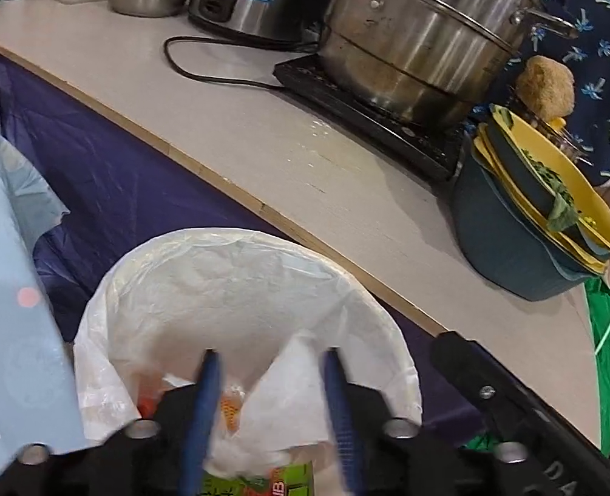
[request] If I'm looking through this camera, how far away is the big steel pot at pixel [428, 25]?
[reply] 36.1 cm
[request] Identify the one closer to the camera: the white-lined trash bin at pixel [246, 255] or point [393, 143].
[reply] the white-lined trash bin at pixel [246, 255]
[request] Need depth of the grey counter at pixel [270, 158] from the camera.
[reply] 38.3 cm
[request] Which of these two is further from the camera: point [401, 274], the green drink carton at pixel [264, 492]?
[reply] point [401, 274]
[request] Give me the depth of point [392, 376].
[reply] 28.7 cm
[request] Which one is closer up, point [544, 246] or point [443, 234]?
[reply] point [544, 246]
